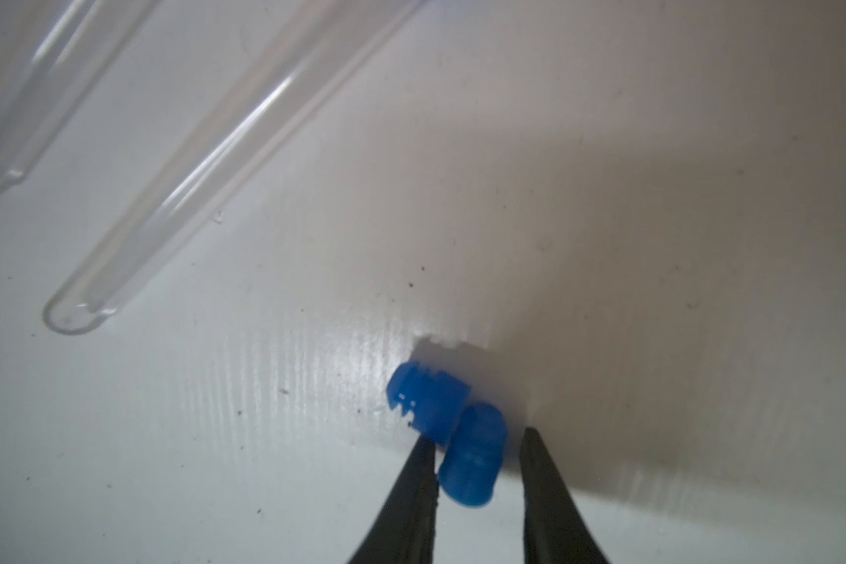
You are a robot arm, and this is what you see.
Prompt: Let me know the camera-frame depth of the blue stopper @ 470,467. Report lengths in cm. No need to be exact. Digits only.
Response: 8

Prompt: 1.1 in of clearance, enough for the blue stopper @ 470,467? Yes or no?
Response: Yes.

